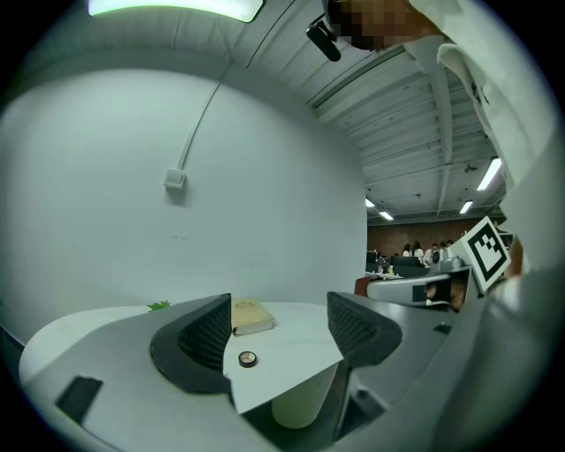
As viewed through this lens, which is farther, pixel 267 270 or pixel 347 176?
pixel 347 176

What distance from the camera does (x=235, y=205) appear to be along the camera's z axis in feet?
2.327

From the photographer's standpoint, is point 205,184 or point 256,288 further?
point 256,288

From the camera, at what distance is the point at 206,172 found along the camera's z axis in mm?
627

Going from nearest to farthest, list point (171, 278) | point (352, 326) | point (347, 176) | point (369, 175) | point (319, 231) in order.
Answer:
point (352, 326)
point (171, 278)
point (319, 231)
point (347, 176)
point (369, 175)

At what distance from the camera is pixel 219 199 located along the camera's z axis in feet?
2.177

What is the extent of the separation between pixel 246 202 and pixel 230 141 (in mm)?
403

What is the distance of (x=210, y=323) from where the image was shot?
0.060 meters

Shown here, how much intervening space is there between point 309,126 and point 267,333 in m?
1.605

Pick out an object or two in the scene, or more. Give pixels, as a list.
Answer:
- round compact [248,359]

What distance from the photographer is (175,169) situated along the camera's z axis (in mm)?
506

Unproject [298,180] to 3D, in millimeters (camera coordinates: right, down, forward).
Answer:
(128, -364, 977)

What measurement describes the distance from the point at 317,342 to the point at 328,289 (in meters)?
0.788

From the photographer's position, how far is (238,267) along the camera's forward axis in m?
0.697

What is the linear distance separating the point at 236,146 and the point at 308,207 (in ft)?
2.181

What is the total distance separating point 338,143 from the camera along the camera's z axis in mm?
1396

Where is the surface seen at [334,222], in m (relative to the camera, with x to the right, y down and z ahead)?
(0.483, -0.047, 1.184)

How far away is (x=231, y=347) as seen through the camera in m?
0.324
